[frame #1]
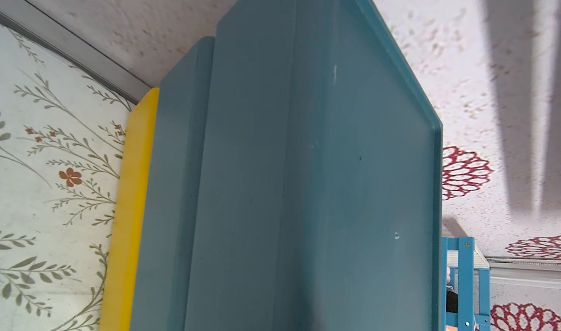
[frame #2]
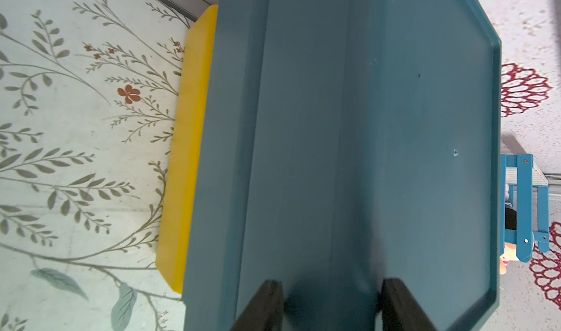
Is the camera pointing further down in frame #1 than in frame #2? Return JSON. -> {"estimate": "no"}
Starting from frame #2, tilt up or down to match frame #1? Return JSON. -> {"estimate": "up"}
